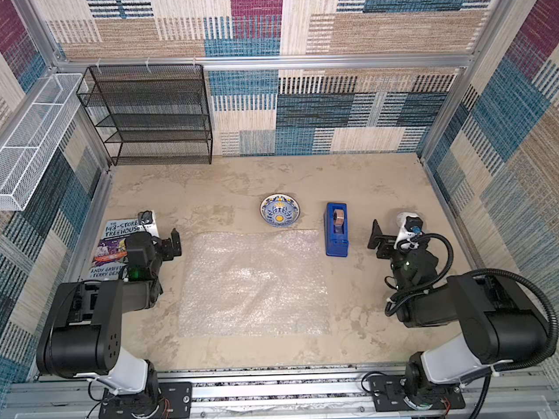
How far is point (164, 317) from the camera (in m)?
0.876
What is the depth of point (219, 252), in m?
0.984
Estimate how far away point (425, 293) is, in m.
0.685
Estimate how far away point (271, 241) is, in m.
1.002
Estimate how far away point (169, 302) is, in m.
0.898
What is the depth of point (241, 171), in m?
1.189
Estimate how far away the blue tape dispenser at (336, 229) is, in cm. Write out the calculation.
Edges: (335, 202), (337, 256)
Physical size ≈ 16.0 cm
Size in the image = √((337 - 335)² + (256 - 202)²) = 54 px
Focal length ≈ 330 px
Distance = focal length × physical size / size in the image = 330 × 16.0 / 54 = 97.8 cm
